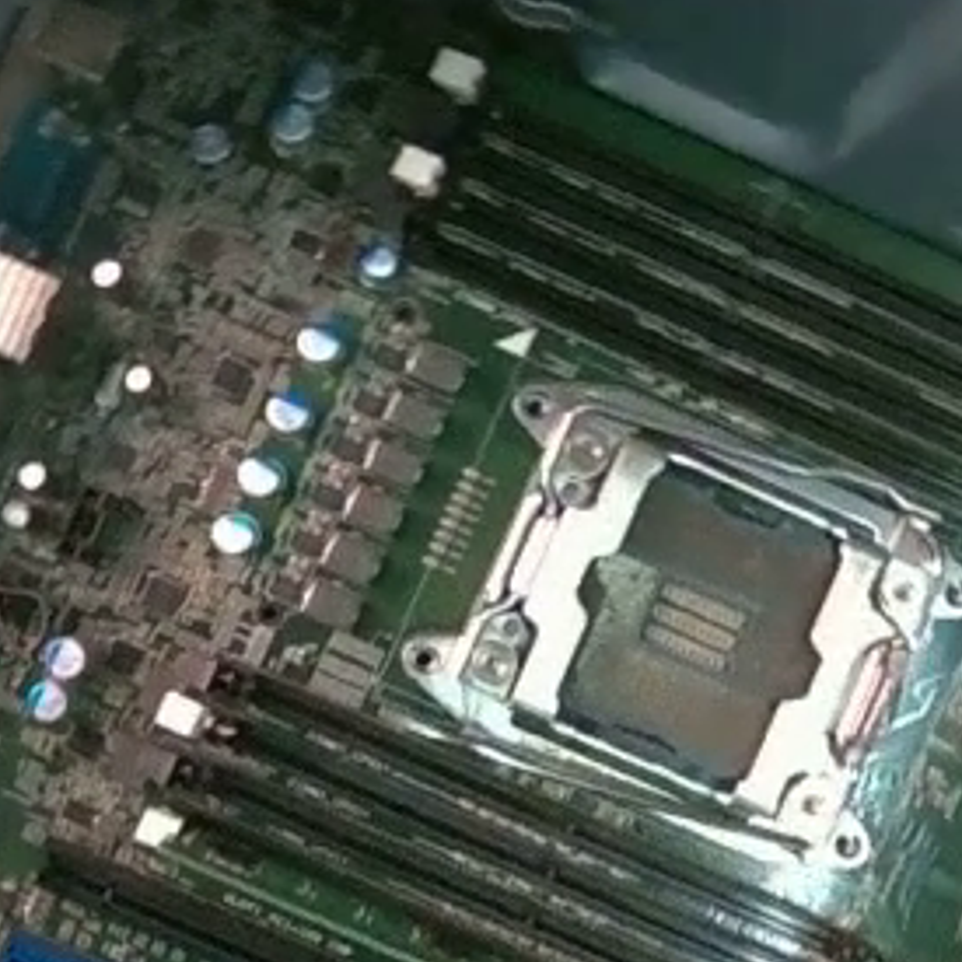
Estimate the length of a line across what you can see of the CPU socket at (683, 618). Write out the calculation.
Real span ≈ 8.4 cm
Endpoints: (502, 550), (892, 697)
Span in pixels = √((892 - 502)² + (697 - 550)²) = 417 px
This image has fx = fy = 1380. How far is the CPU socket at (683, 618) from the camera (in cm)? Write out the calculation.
Depth = focal length × real span / span in pixels = 1380 × 8.4 / 417 = 27.8 cm
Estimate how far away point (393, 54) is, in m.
0.283
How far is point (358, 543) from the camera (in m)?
0.276
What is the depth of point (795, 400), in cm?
28.0
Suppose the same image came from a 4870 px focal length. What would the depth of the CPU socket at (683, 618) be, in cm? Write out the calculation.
Depth = focal length × real span / span in pixels = 4870 × 8.4 / 417 = 98.1 cm
